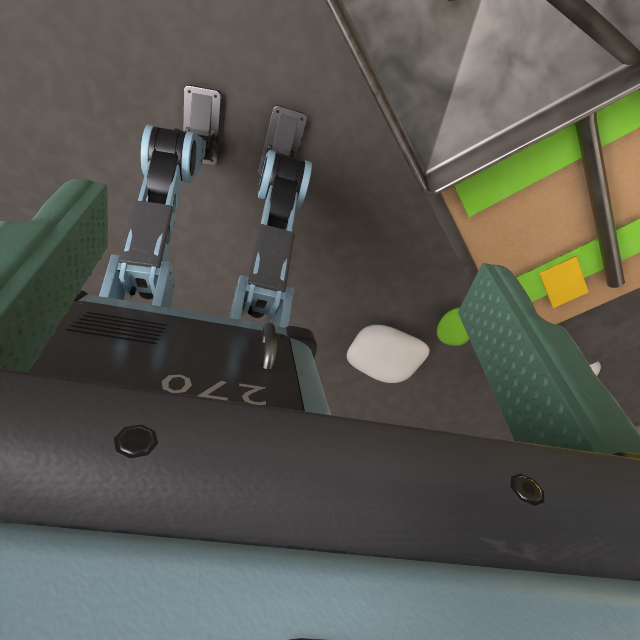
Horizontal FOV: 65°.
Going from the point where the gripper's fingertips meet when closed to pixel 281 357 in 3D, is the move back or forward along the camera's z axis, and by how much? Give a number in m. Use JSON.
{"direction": "forward", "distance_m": 0.409}

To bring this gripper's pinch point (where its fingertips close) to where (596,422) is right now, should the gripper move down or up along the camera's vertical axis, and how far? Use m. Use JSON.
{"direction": "down", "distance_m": 0.041}

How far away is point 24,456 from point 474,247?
776 millimetres

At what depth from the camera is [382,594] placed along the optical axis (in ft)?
0.163

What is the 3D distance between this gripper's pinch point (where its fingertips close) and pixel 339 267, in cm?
148.6

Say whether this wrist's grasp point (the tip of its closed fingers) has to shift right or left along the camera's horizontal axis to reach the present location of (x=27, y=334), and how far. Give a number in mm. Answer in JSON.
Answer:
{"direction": "left", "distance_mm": 52}

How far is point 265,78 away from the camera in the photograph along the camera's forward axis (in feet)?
4.219

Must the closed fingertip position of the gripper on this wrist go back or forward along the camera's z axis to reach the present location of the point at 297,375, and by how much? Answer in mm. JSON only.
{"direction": "forward", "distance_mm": 373}

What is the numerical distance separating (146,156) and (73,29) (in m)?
0.578

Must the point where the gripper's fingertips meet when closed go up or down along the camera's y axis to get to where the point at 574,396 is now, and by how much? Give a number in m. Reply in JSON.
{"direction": "down", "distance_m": 0.037}

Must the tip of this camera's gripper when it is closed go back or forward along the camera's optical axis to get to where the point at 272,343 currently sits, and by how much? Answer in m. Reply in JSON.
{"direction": "forward", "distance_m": 0.369}

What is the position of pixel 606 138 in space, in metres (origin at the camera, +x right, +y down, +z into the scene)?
(0.384, -0.244, 0.671)

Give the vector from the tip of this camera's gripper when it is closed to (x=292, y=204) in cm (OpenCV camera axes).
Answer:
(-4.5, -19.5, 77.7)

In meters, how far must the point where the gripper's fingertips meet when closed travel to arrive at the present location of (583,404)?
0.085

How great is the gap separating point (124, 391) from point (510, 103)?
67.6 cm

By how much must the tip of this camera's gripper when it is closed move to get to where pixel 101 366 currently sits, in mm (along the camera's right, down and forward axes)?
(-186, 61, 287)

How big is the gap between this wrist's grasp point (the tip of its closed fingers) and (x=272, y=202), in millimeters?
796

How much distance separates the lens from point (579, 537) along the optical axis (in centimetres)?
6.2

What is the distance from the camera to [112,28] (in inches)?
47.53

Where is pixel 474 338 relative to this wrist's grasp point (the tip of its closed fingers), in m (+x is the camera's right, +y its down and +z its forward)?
(0.053, 0.025, 0.000)
